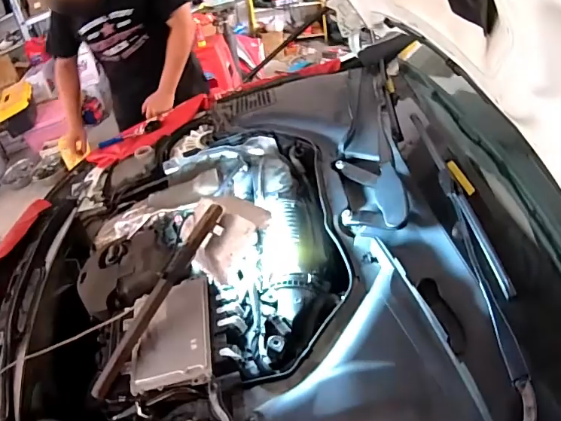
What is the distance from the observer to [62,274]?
1337 mm

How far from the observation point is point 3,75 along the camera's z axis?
3.99 meters

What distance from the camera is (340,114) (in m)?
1.28

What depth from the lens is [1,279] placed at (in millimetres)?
1266

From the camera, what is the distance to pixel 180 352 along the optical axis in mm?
793

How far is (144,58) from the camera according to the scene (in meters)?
1.64

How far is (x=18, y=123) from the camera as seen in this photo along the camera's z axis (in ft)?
11.60

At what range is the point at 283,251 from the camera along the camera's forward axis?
0.93 metres

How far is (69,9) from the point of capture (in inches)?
58.22
